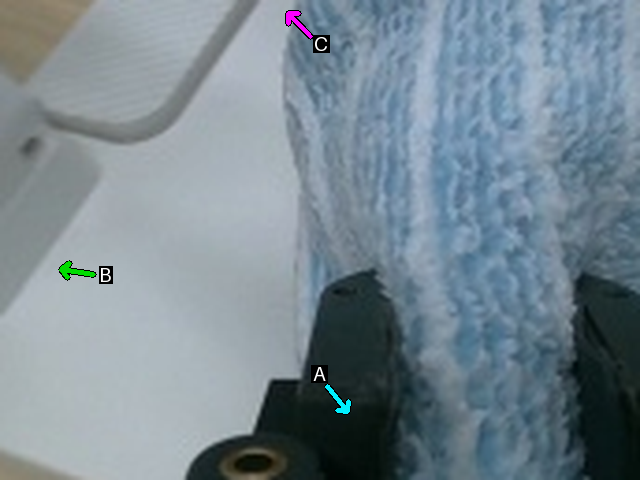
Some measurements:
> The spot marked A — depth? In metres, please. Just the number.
0.067
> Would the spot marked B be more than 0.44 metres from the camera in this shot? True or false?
False.
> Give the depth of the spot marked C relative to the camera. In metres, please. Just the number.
0.222
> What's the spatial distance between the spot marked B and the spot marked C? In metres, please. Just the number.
0.090
